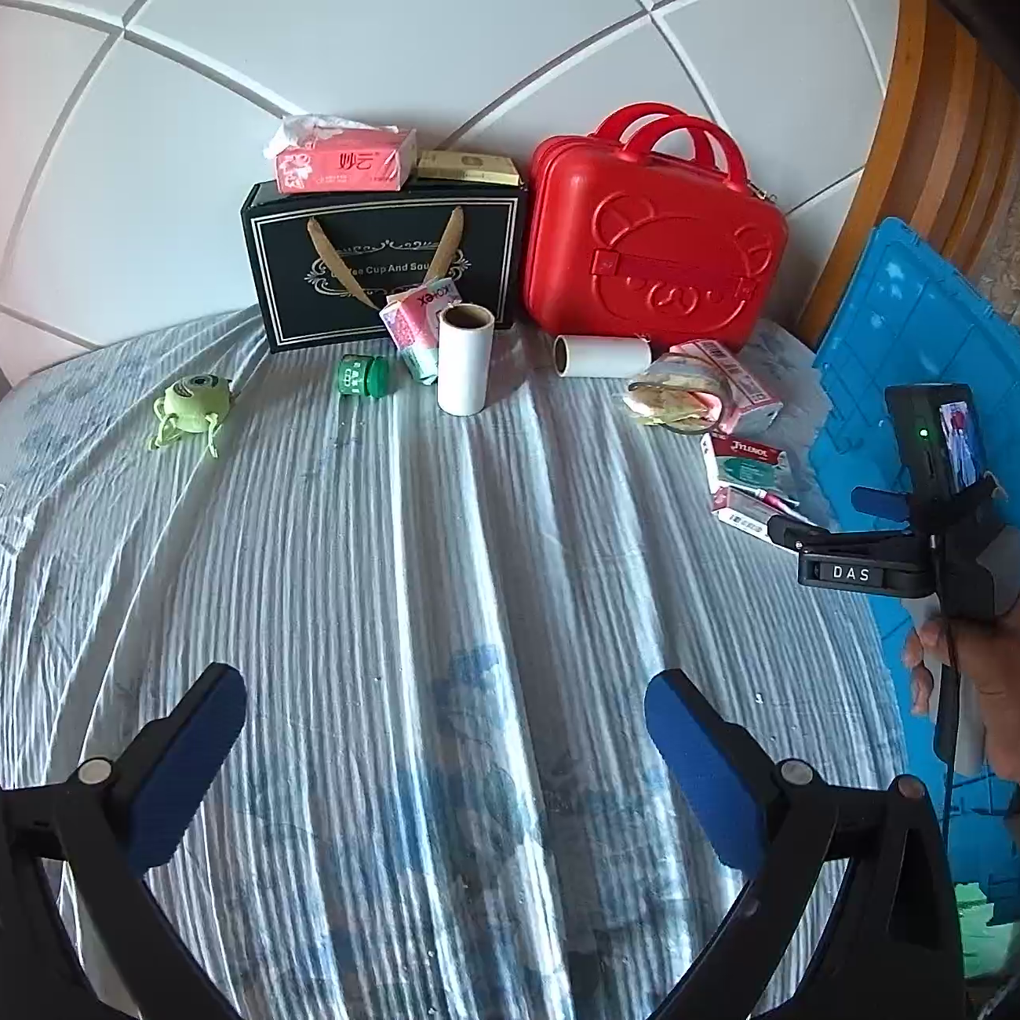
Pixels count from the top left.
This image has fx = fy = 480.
### How wide is the white roll at column 465, row 327 from the gripper's point of view?
(A) 3 cm
(B) 4 cm
B

### Tell me the distance from the camera to the white roll at column 465, row 327.
(A) 174 cm
(B) 84 cm
(C) 40 cm
C

### Say how far the black gift box at column 387, row 235 is from the white roll at column 465, row 327.
(A) 13 cm
(B) 27 cm
A

